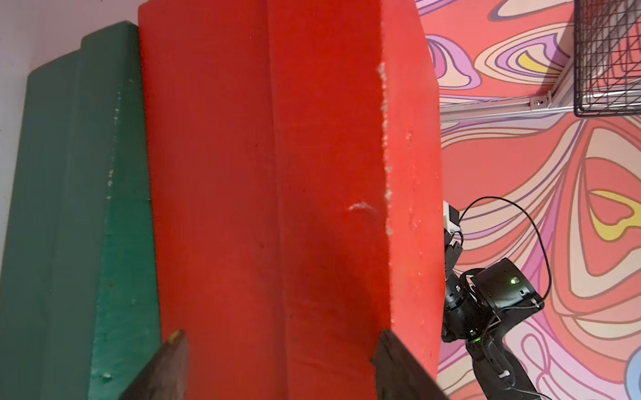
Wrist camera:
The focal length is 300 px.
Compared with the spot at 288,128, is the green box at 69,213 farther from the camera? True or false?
true
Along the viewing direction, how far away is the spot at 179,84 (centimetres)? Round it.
about 13 centimetres
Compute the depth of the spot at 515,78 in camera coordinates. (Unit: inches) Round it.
about 26 inches
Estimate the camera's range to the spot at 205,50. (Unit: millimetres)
about 120 millimetres
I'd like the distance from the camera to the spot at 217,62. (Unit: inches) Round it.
about 5 inches
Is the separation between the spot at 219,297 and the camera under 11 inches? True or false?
true
